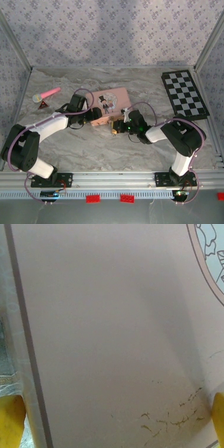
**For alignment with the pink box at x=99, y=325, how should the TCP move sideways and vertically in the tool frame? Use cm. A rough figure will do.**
Left 1 centimeter; up 4 centimeters.

